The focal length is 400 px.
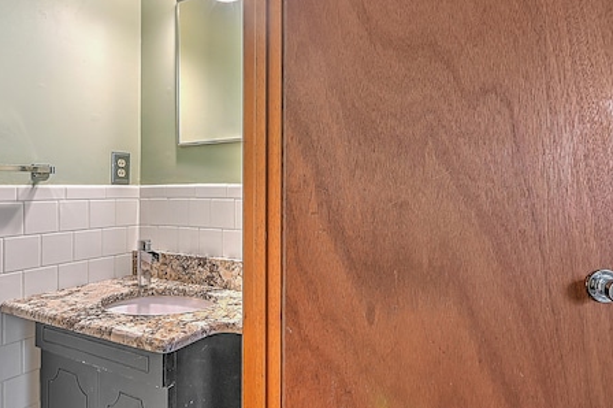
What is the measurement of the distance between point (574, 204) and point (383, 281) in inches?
14.0

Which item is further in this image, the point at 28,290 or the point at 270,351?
the point at 28,290

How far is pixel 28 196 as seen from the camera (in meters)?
1.27

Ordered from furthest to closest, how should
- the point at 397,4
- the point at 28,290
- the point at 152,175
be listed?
the point at 152,175, the point at 28,290, the point at 397,4

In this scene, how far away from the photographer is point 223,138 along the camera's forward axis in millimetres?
1408

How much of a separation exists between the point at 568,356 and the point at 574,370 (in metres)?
0.03

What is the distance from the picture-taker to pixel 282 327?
0.61 meters

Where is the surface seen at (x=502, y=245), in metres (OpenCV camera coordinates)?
(0.32, 0.07, 0.65)

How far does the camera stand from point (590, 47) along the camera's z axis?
2.21 feet

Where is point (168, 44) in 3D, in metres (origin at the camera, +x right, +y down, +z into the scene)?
(-0.53, -0.61, 1.53)

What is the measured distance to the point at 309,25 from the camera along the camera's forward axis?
1.94 feet

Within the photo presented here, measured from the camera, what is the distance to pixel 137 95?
1594mm

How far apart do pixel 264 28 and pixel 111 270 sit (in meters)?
1.24

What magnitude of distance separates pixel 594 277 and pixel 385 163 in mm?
410

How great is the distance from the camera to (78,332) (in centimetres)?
105

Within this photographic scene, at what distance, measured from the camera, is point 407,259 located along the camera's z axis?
622 millimetres

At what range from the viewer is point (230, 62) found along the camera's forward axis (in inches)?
55.1

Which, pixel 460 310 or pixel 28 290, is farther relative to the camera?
pixel 28 290

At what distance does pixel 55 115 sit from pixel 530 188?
4.65 ft

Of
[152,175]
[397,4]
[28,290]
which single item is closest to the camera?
[397,4]

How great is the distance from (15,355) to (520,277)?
1.43 meters

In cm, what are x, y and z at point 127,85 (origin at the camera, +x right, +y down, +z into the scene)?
(-69, -46, 156)

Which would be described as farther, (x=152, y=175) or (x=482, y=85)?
(x=152, y=175)
